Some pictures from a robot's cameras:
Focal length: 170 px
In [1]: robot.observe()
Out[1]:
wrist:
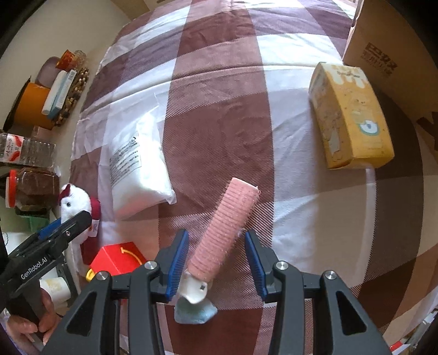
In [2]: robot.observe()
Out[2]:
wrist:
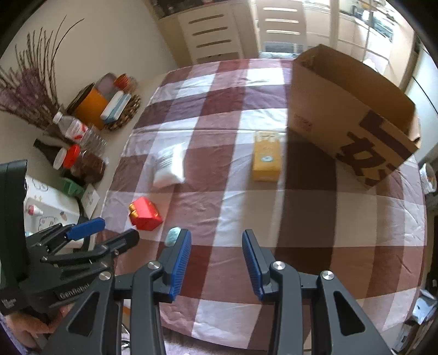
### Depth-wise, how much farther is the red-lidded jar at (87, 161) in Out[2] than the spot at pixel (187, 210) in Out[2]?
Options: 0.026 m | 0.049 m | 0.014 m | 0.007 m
0.049 m

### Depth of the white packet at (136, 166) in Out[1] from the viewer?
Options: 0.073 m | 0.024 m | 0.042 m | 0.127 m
0.127 m

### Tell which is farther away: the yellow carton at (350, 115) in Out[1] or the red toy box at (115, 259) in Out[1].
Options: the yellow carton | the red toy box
the red toy box

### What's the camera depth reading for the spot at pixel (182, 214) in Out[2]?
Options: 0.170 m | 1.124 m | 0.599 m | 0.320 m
0.320 m

